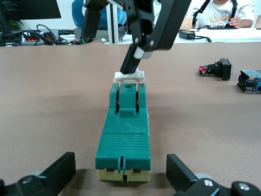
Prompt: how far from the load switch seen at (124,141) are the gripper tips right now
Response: 1.7 in.

